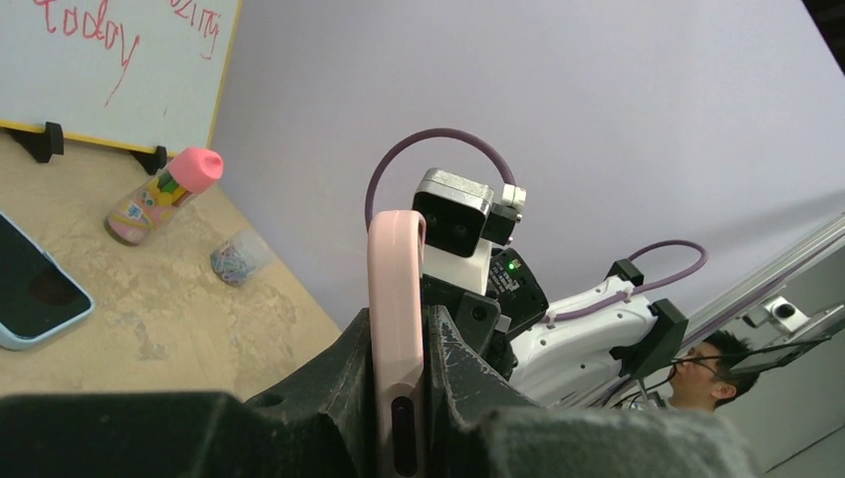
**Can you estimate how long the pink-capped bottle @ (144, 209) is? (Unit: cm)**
approx. 13.5 centimeters

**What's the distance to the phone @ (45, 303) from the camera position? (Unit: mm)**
approx. 322 millimeters

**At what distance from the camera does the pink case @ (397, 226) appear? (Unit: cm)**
approx. 10.4 centimeters

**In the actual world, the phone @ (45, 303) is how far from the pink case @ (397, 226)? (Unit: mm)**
approx. 361 millimeters

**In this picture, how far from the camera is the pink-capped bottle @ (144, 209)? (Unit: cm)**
approx. 43.0 centimeters

